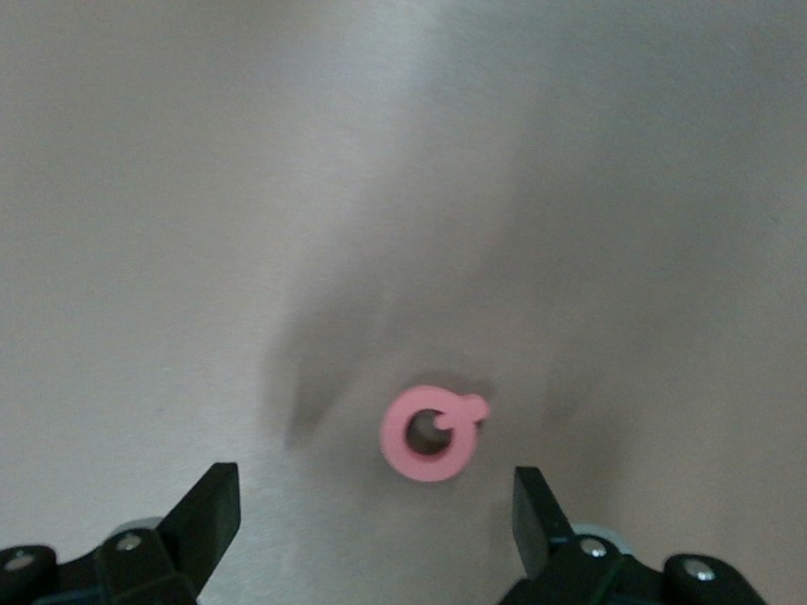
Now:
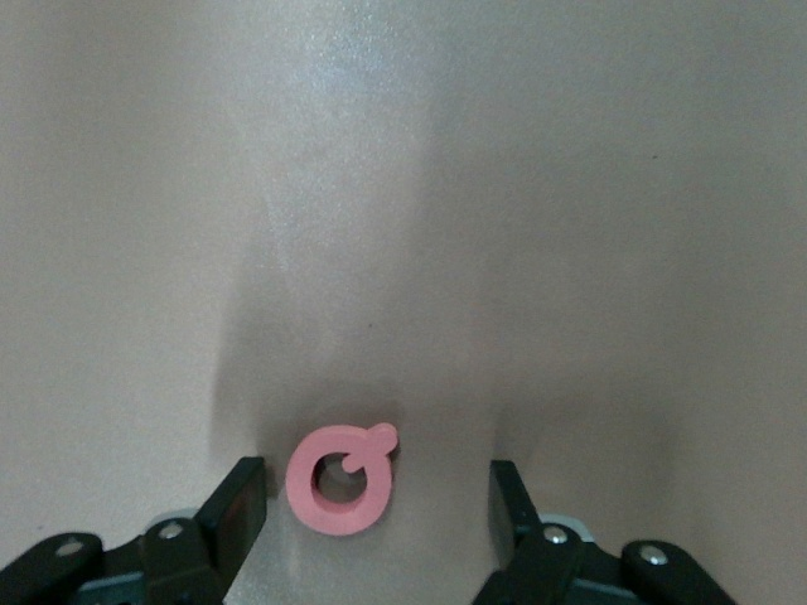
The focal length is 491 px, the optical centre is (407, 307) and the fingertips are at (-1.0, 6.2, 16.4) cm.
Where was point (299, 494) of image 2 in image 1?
[392, 440]
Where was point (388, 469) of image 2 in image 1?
[475, 434]
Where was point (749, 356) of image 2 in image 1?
out of view
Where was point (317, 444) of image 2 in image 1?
[413, 399]
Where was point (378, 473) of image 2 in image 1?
[466, 436]
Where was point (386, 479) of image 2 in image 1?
[472, 442]
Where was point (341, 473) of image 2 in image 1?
[432, 428]
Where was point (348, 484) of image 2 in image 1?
[433, 440]
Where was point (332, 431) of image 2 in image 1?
[428, 391]
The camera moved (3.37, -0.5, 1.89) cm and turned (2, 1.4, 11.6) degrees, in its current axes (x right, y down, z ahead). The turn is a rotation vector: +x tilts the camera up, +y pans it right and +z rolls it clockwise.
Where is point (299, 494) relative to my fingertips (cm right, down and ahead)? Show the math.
Same point in image 1: (392, 440)
Lens distortion: small
Corrected for the turn = (392, 440) rotated by (-2, -1.4, -11.6) degrees = (409, 460)
Parallax in x = 409 - 299 = 110 px
Pixels from centre = 409 - 407 = 2 px
Depth = (focal length * move right - pixels from centre * move ahead) / parallax = (491 * 3.37 - 2 * 1.89) / 110 = (1654.67 - 3.78) / 110 = 1650.89 / 110 = 15.0 cm
Right of the camera = (x - centre x) * depth / focal length = (299 - 407) * 15.0 / 491 = -3.3 cm
Down from the camera = (y - centre y) * depth / focal length = (494 - 307) * 15.0 / 491 = 5.7 cm
Offset = (right, down, depth) - fingertips = (-3.3, 5.7, 15.0) - (-1.0, 6.2, 16.4) = (-2.3, -0.5, -1.4) cm
Between the fingers? maybe
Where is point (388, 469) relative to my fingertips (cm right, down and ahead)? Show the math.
Same point in image 1: (475, 434)
Lens distortion: small
Corrected for the turn = (475, 434) rotated by (-2, -1.4, -11.6) degrees = (489, 437)
Parallax in x = 489 - 388 = 101 px
Pixels from centre = 489 - 407 = 82 px
Depth = (focal length * move right - pixels from centre * move ahead) / parallax = (491 * 3.37 - 82 * 1.89) / 101 = (1654.67 - 154.98) / 101 = 1499.69 / 101 = 14.8 cm
Right of the camera = (x - centre x) * depth / focal length = (388 - 407) * 14.8 / 491 = -0.6 cm
Down from the camera = (y - centre y) * depth / focal length = (469 - 307) * 14.8 / 491 = 4.9 cm
Offset = (right, down, depth) - fingertips = (-0.6, 4.9, 14.8) - (-1.0, 6.2, 16.4) = (0.4, -1.3, -1.6) cm
Between the fingers? maybe
